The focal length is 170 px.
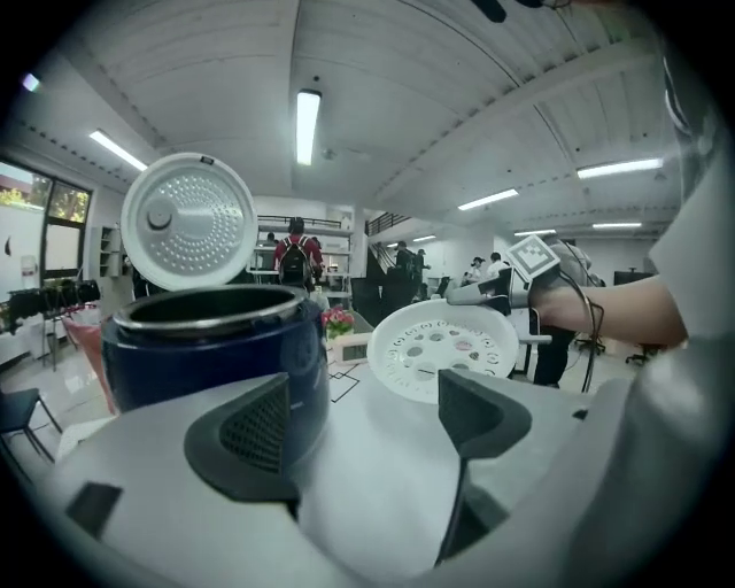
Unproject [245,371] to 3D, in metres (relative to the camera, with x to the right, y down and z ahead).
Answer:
(-0.098, 0.066, 0.116)

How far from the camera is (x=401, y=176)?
8.977ft

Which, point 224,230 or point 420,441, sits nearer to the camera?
point 420,441

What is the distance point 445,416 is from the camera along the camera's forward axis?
0.073m

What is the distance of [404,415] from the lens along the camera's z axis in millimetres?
303

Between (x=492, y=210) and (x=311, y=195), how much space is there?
14.204ft

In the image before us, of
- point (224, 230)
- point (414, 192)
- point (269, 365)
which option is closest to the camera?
point (269, 365)

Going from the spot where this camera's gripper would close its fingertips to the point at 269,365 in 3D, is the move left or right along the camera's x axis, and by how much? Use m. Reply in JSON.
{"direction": "left", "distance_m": 0.088}

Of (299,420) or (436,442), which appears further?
(436,442)

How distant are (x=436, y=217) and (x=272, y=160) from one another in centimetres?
407.4

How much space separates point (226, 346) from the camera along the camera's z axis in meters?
0.100

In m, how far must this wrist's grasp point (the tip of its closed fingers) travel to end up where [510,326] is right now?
0.220

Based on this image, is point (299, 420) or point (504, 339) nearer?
point (299, 420)

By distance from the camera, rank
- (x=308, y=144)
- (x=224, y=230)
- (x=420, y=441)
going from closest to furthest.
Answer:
(x=420, y=441) < (x=224, y=230) < (x=308, y=144)

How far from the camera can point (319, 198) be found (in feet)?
11.357

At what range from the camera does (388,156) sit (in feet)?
7.423

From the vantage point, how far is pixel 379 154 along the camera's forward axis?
220.9 centimetres

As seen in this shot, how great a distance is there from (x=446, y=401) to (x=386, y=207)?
4.370 m

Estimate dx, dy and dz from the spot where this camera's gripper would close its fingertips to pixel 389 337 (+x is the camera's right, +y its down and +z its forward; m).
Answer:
(0.034, 0.029, 0.187)

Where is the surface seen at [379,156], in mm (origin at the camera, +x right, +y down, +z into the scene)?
(210, -2063, 2264)

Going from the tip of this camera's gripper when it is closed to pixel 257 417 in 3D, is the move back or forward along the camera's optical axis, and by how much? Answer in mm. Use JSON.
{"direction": "back", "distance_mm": 57}

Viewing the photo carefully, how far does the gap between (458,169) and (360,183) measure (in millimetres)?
1837

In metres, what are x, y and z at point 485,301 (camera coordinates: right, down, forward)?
(0.194, 0.018, 0.248)

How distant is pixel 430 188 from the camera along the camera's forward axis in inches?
122.27

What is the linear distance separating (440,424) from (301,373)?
0.303 m

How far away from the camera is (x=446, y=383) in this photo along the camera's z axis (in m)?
0.076
